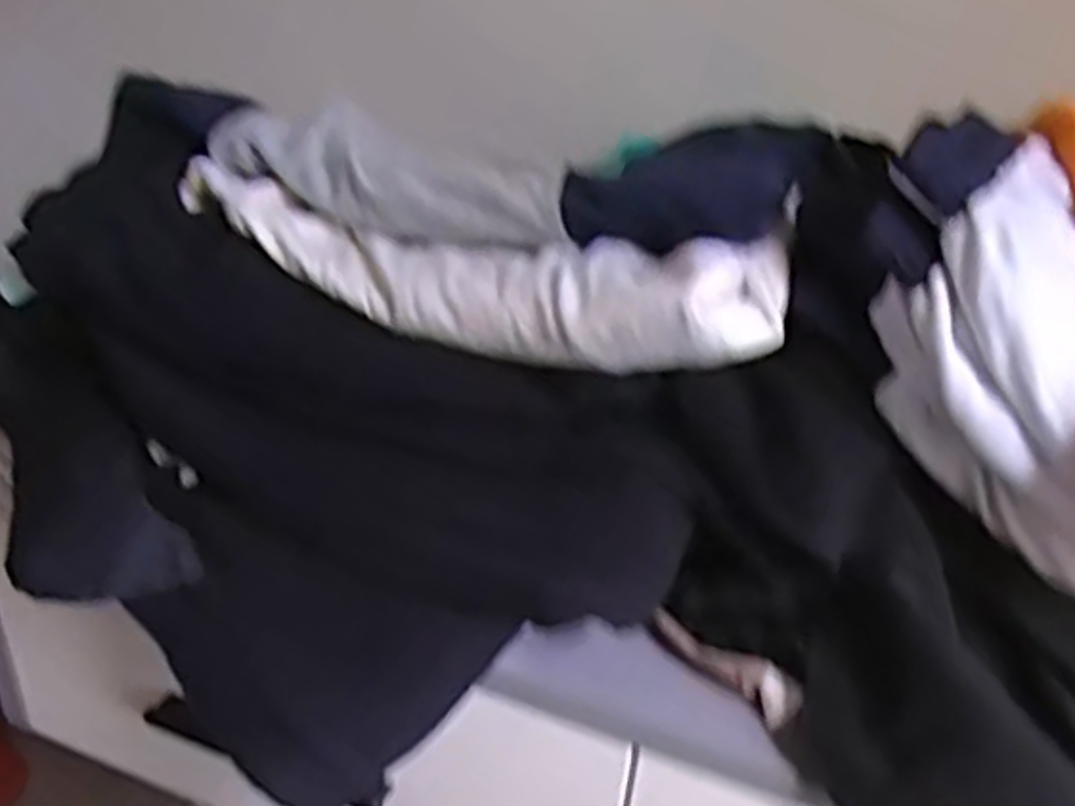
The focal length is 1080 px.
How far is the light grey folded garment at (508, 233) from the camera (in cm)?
47.9
